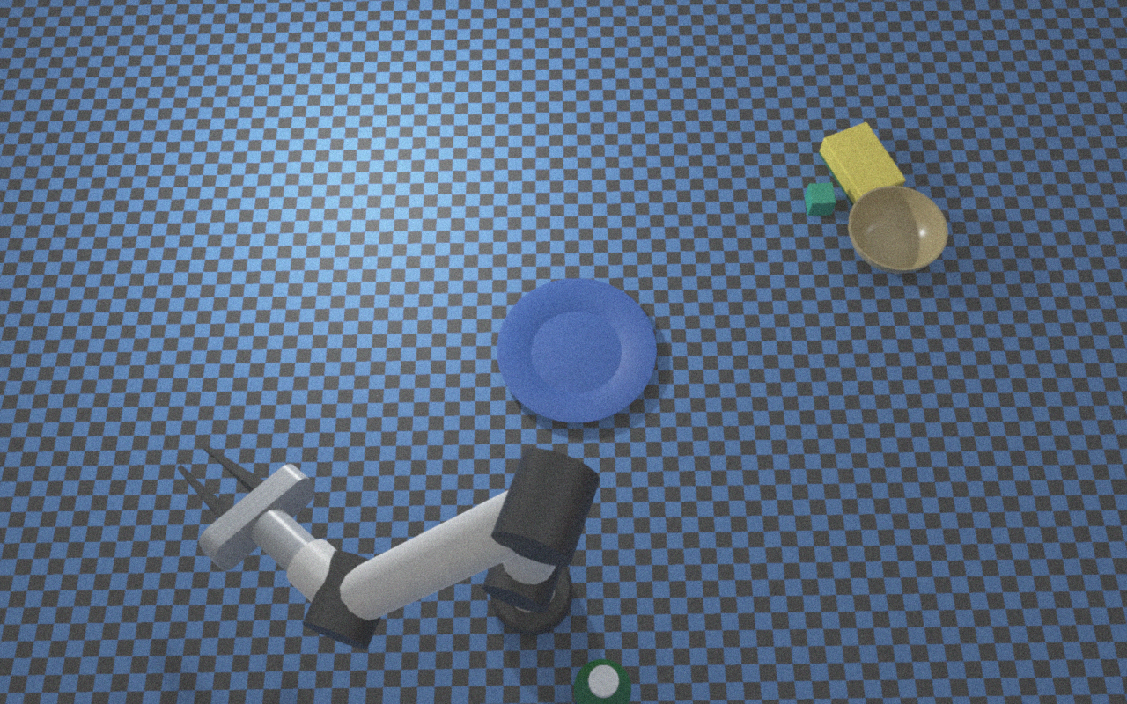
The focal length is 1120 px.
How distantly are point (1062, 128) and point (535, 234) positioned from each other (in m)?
0.771

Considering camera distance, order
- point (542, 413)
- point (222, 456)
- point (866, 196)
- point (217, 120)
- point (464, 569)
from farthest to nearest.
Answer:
point (217, 120) → point (866, 196) → point (542, 413) → point (222, 456) → point (464, 569)

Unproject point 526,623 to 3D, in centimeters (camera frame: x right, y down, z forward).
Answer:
(-4.3, 31.0, 128.2)

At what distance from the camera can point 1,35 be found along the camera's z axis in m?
1.701

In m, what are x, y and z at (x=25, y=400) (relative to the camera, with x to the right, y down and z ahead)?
(-0.693, 0.063, 1.445)

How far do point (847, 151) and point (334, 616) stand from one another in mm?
925

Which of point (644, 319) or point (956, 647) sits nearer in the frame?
point (956, 647)

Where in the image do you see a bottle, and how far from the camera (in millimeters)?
(602, 684), 1122 millimeters

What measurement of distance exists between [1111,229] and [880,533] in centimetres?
56.1

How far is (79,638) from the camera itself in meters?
1.316

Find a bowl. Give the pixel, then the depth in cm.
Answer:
[897,229], 153.3 cm

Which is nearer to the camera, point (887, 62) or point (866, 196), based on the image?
point (866, 196)

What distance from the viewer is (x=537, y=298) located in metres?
1.485

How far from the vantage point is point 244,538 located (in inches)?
48.00

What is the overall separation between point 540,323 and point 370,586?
0.484 meters

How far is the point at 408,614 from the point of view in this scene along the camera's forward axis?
1323 mm

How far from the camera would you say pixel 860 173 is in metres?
1.533

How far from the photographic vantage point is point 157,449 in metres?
1.415

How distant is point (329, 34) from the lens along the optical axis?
66.69 inches
